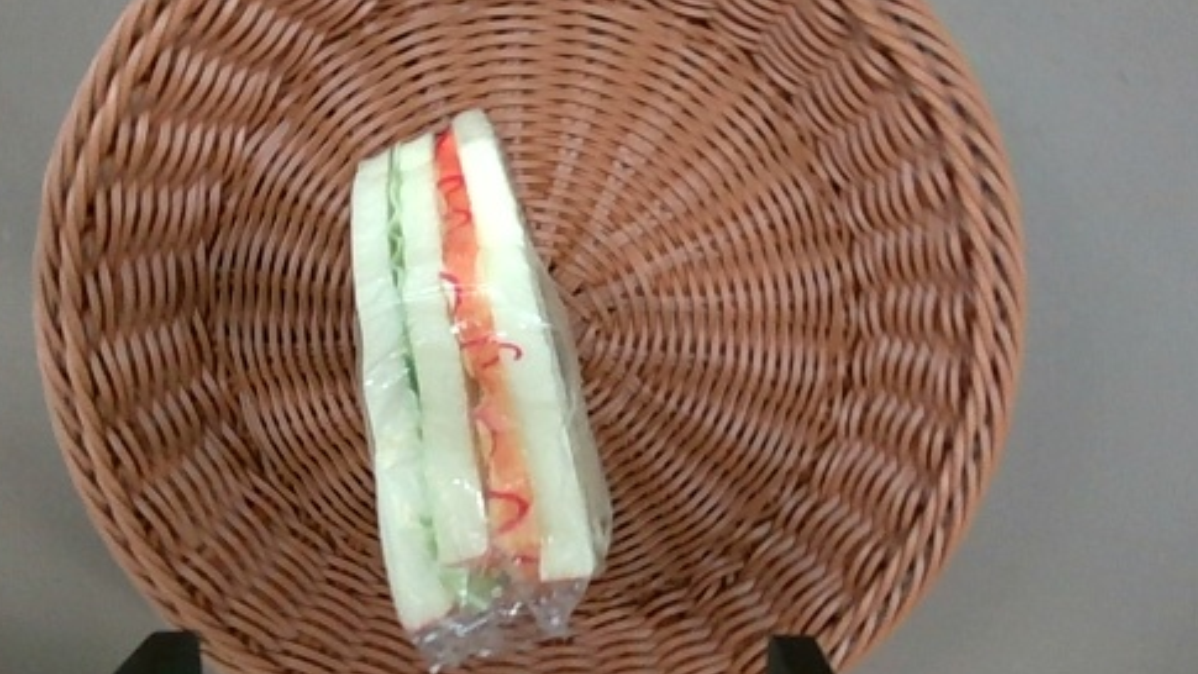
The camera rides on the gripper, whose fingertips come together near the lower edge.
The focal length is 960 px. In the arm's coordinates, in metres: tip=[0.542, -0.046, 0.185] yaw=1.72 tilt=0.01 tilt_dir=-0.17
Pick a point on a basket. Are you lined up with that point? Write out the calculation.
Basket: at (804, 60)
Where the gripper would land: (509, 522)
Error right in the image ≈ 0.089 m
Error up in the image ≈ 0.114 m
Image right, in the arm's axes = (cos(yaw), sin(yaw)) = (cos(1.72), sin(1.72)) = (-0.149, 0.989)
Image up, in the arm's axes = (-sin(yaw), cos(yaw)) = (-0.989, -0.149)
Move = error right * image right + error up * image up = 0.089 * (-0.149, 0.989) + 0.114 * (-0.989, -0.149) = (-0.126, 0.071) m
New position = tip + move = (0.542, -0.046) + (-0.126, 0.071) = (0.416, 0.025) m
Length of the move = sqrt((-0.126)^2 + 0.071^2) = 0.145 m
Lined up (within 0.02 m)? 0.145 >= 0.02, so no
